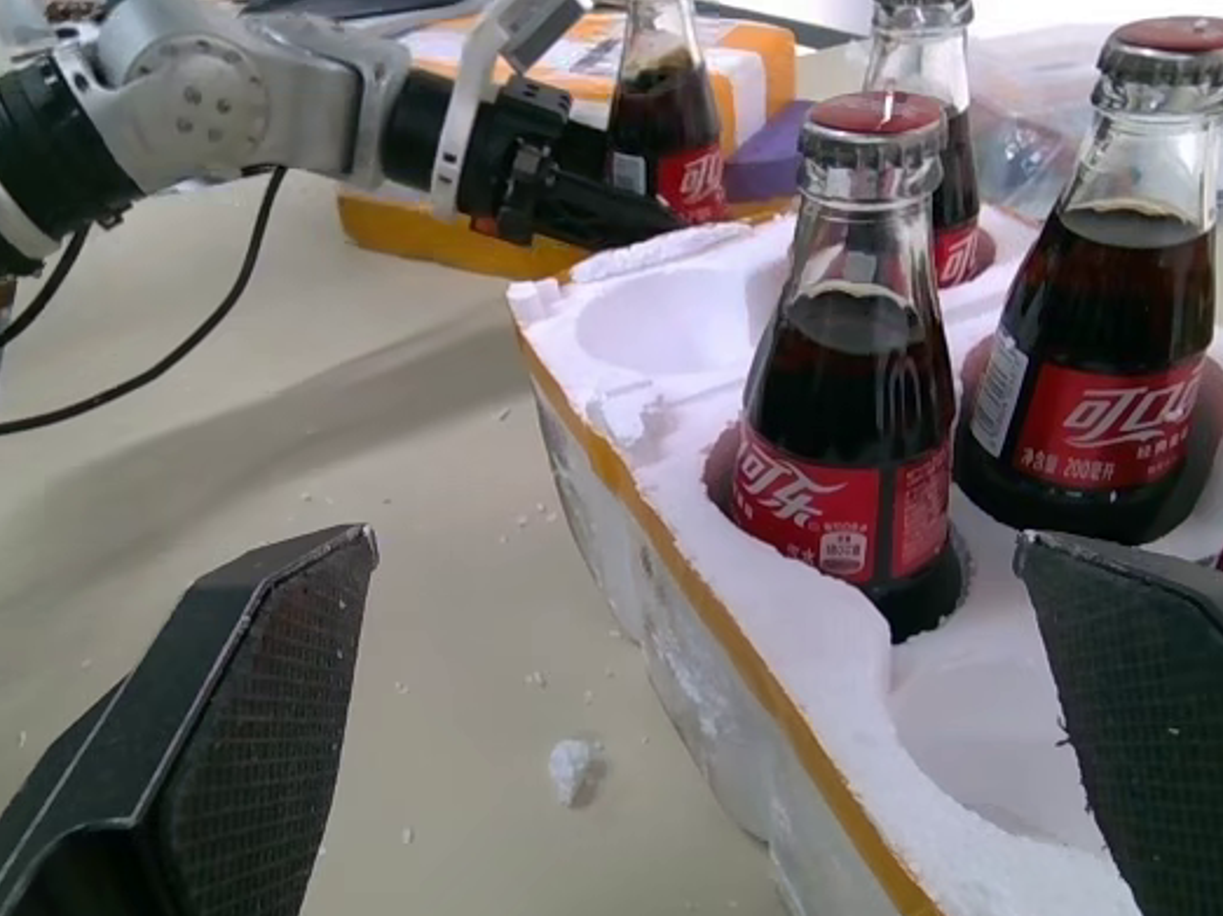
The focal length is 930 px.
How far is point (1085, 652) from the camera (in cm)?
8.9
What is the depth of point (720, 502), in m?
0.229
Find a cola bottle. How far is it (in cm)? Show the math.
Location: (842, 453)
Opposite edges: (750, 372), (946, 364)
Size in the image = √((946 - 750)² + (372 - 364)²) = 196 px
Actual size ≈ 4.1 cm
Distance = focal length · actual size / size in the image = 930 · 4.1 / 196 = 19.5 cm
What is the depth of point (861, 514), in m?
0.205
